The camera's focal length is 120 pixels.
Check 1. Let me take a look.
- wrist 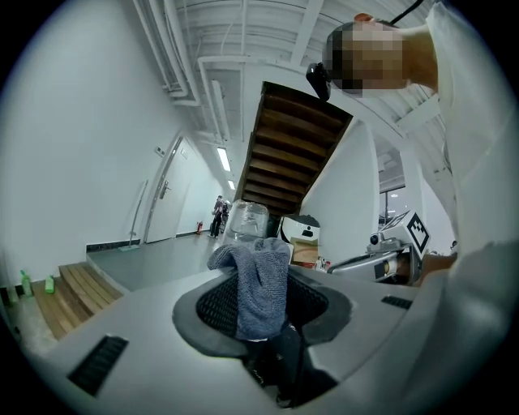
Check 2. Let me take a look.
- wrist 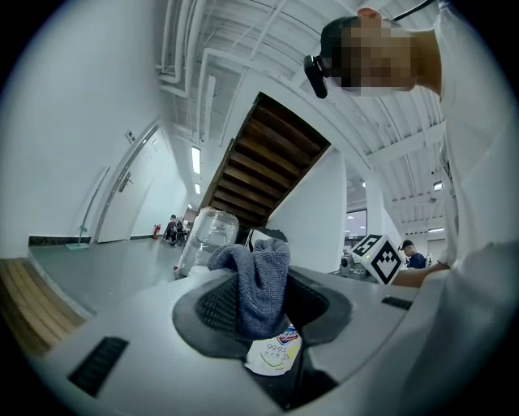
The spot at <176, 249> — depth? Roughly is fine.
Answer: 2.9 m
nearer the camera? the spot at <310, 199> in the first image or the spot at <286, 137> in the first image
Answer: the spot at <286, 137> in the first image
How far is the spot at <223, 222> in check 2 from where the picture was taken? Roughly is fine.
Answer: 1.5 m
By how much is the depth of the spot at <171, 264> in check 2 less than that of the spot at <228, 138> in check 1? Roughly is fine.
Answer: 0.5 m
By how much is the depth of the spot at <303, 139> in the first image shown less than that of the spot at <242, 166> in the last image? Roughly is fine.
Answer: 0.3 m
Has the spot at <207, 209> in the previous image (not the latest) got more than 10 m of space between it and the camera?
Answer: no
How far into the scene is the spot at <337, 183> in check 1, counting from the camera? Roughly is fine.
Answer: 1.6 m
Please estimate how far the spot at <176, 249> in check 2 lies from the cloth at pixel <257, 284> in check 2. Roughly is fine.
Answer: 3.8 m
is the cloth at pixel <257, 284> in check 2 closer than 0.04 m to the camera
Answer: no
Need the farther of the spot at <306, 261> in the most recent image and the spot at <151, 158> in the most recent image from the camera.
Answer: the spot at <151, 158> in the most recent image
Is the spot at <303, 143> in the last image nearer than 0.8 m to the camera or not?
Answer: no
